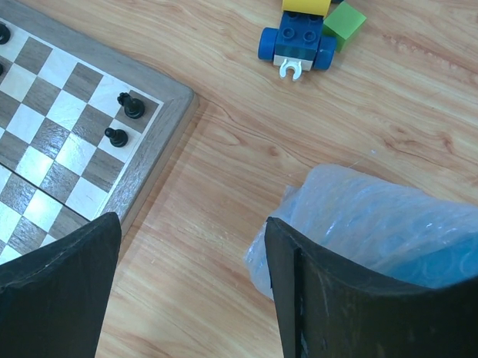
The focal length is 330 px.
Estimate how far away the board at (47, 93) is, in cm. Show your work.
Physical size ≈ 14.3 cm
Edges: (5, 167), (82, 34)
Size in the image = √((82 - 5)² + (167 - 34)²) = 154 px
Distance = focal length × physical size / size in the image = 330 × 14.3 / 154 = 30.6 cm
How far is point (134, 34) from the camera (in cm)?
32.6
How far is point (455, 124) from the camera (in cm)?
27.0
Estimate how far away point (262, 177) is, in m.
0.29
